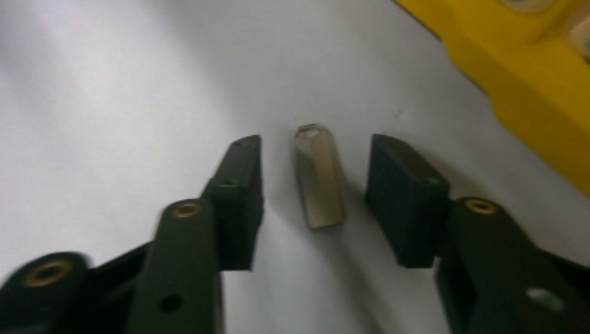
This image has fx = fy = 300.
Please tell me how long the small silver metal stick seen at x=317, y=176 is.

0.04 m

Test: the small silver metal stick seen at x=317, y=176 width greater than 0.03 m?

No

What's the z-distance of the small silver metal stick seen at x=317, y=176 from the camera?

0.11 m

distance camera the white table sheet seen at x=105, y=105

0.14 m

